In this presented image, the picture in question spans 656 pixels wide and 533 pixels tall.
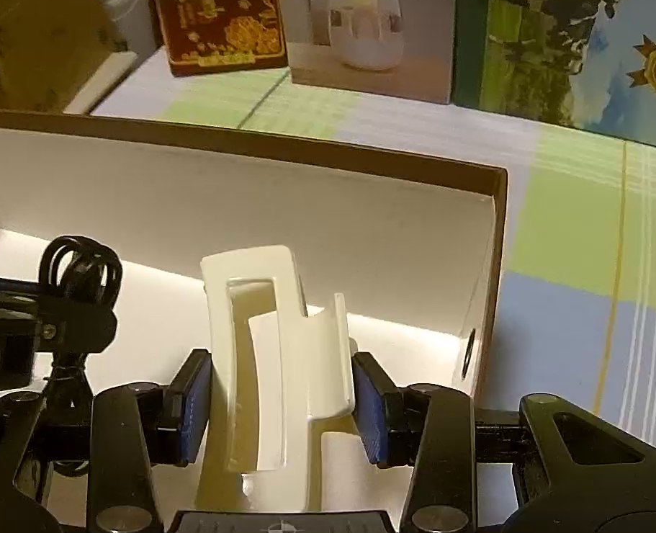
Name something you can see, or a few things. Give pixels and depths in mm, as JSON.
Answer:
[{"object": "white clip", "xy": [276, 356], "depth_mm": 149}]

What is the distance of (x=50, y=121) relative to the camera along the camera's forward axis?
23.9 cm

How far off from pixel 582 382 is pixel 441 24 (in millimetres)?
257

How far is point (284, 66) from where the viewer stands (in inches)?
17.81

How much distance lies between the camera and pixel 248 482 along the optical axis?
0.416ft

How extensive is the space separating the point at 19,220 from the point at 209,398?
10.81 inches

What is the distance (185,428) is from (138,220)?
8.02 inches

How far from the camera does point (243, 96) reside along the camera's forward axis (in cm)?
42.9

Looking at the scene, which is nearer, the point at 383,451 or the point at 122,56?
the point at 383,451

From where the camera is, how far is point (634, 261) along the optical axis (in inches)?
11.88

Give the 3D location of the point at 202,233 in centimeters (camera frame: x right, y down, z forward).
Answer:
(-6.4, -1.7, 27.2)

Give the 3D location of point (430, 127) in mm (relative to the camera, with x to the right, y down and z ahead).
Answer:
(78, -103, 390)

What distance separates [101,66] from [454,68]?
1.069 metres

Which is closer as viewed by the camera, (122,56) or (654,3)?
(654,3)

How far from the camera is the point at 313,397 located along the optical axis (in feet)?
0.434

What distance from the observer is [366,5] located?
0.358 meters

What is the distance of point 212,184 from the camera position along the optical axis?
0.782 feet

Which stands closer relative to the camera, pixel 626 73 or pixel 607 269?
pixel 607 269
